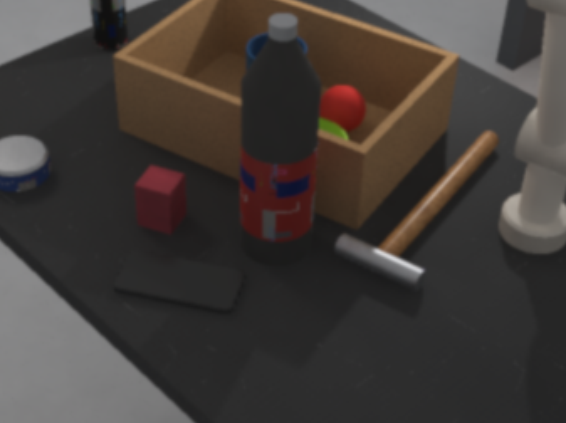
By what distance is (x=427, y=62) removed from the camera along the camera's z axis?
1444mm

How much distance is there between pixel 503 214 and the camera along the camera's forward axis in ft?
4.315

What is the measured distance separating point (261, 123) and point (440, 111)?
38.5 centimetres

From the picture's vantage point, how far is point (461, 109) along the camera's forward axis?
60.52 inches

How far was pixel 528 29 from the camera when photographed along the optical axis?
2846 mm

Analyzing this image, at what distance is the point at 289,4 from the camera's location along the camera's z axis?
151.7cm

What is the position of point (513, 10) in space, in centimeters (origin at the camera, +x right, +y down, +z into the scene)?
(60.2, -52.5, 281.7)

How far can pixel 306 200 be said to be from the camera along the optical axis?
123.0cm

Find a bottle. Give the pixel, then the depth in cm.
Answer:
(279, 148), 116.2 cm

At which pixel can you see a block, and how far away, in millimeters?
(160, 198), 1281 millimeters

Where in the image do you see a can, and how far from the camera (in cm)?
(108,4), 157.7 cm

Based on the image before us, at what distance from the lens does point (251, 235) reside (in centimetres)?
126.1

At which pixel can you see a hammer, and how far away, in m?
(415,222), 1.309 m

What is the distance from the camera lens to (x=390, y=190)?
138.8cm

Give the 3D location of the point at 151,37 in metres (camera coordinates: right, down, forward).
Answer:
(-0.179, -0.237, 1.444)
